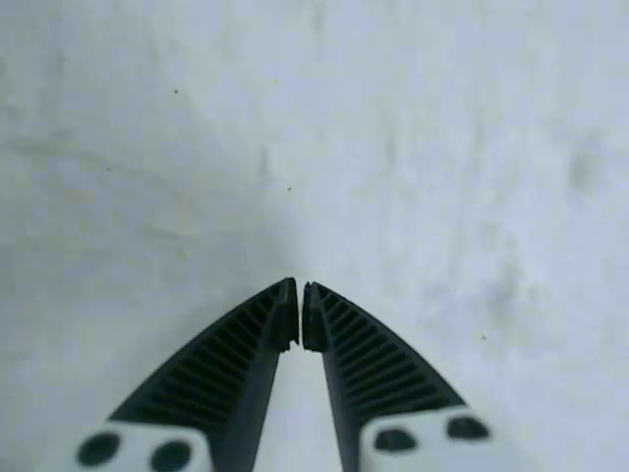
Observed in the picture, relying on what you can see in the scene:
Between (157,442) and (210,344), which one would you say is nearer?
(157,442)

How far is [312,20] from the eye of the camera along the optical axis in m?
0.126

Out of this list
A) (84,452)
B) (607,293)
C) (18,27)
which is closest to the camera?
(84,452)

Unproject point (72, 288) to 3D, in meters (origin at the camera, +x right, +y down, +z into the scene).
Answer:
(-0.075, 0.015, 0.131)

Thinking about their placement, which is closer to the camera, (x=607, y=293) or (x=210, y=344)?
(x=210, y=344)

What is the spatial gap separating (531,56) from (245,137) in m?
0.088

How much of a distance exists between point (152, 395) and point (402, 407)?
0.162 feet

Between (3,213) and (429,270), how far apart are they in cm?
12.6

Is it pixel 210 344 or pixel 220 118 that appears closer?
pixel 210 344

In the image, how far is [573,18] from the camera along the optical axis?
0.432 ft

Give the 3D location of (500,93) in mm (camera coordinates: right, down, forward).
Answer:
(52, -43, 133)

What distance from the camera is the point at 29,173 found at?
4.96 inches

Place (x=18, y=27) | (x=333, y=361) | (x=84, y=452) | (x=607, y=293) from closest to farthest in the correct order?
(x=84, y=452) → (x=333, y=361) → (x=18, y=27) → (x=607, y=293)

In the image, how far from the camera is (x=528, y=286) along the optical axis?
0.141m

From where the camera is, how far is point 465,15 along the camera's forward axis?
0.129 metres

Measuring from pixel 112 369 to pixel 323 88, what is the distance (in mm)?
105

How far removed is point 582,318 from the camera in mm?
144

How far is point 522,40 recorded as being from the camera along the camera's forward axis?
5.17 inches

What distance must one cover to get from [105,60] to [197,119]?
0.095 ft

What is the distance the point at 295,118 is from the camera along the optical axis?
5.10 inches

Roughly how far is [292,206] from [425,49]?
6.0cm

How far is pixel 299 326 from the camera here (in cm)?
13.1

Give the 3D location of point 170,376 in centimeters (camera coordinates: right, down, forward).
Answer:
(-3.3, 2.9, 9.3)
